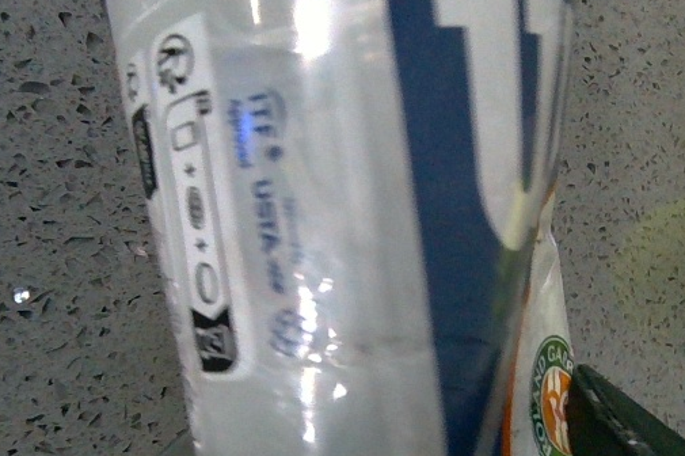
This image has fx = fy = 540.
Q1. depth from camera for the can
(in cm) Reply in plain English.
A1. It's 6.1 cm away.

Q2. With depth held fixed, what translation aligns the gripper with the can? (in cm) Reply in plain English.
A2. 0.6 cm to the left and 3.9 cm up in the gripper's frame.

